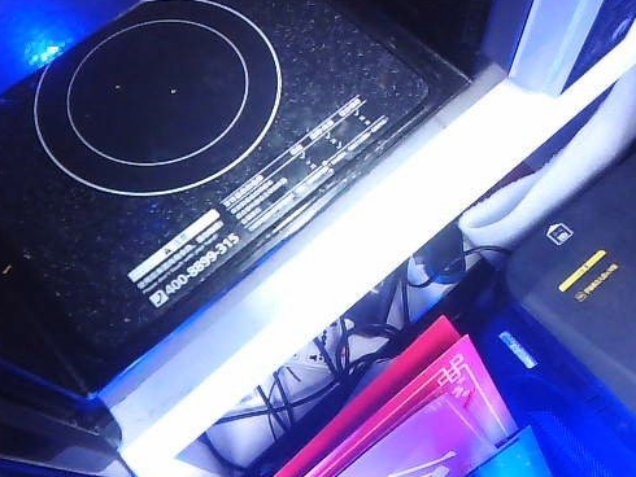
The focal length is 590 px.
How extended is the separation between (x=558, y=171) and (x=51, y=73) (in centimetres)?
50.7

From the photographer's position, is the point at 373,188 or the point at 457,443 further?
the point at 457,443

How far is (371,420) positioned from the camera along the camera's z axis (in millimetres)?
550

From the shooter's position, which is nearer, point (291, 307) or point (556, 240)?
point (291, 307)

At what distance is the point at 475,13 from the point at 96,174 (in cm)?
24.4

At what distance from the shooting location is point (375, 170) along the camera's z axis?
37.1 centimetres

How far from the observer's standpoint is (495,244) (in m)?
0.682

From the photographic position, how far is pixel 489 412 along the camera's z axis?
64.6cm

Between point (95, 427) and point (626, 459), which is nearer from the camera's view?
point (95, 427)

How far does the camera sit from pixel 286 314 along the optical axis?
0.365 meters

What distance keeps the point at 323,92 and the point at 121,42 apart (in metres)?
0.145

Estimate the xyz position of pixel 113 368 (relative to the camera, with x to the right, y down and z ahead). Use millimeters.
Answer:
(-108, 69, 312)

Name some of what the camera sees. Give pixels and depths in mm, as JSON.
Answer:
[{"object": "cooktop", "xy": [157, 144], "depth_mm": 371}]

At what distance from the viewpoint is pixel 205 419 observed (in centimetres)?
35.5

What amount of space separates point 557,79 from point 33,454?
0.371 metres

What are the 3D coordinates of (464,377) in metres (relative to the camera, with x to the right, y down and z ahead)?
(0.144, 0.138, 0.576)

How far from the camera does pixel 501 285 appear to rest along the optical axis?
0.645 metres

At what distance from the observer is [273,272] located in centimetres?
36.2
